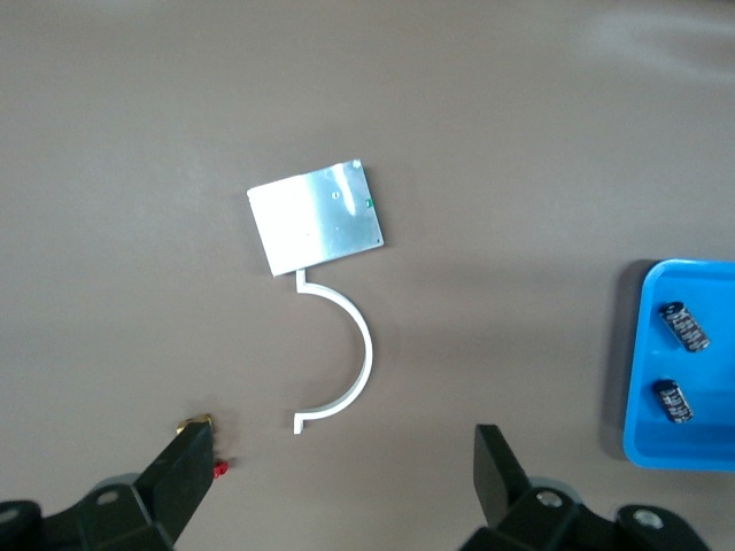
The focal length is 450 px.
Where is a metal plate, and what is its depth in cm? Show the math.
Pixel: (315, 217)
Opposite edges: (260, 233), (371, 201)
Size in pixels = √((371 - 260)² + (233 - 201)²) = 116 px
Real size ≈ 12.9 cm
Distance = focal length × real size / size in pixels = 450 × 12.9 / 116 = 50.0 cm
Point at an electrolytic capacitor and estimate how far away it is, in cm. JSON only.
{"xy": [670, 395], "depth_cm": 54.6}
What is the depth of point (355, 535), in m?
0.57
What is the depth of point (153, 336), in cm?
53.7
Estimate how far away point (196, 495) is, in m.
0.14
